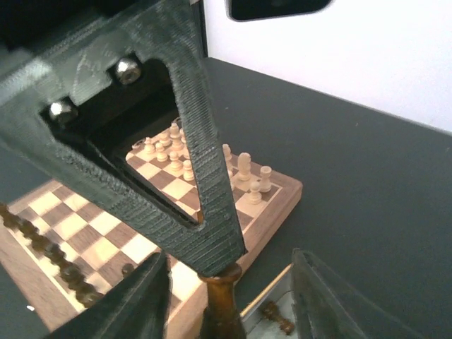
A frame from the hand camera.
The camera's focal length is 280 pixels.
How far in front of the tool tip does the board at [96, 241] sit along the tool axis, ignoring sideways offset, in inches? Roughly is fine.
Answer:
6 inches.
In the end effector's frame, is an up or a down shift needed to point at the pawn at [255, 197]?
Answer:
Down.
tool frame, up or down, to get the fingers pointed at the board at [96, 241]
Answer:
Down.
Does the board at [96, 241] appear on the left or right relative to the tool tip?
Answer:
Left.
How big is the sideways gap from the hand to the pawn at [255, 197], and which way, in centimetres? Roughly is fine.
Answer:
3 centimetres to the right.
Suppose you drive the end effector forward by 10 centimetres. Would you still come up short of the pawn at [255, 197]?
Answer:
Yes.
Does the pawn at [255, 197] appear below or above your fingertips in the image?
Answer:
Above.
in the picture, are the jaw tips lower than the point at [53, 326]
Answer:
No.
